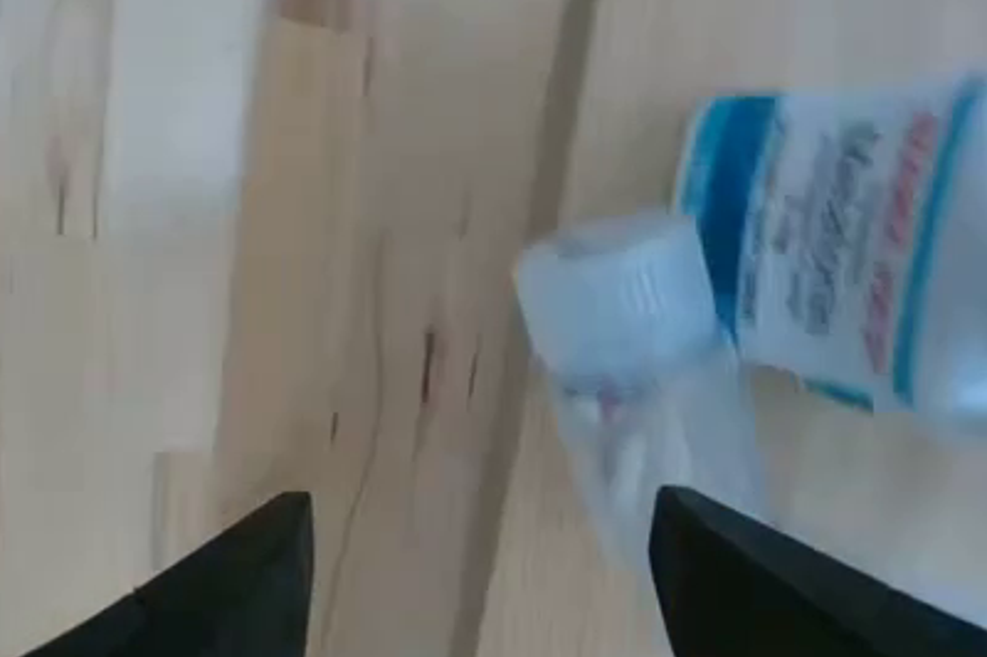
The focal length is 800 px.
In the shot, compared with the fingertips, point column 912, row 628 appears lower.
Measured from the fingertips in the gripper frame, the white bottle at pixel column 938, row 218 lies 2.5 in to the right, 1.5 in up and 0.6 in forward.
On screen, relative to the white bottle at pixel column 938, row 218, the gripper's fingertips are lower.
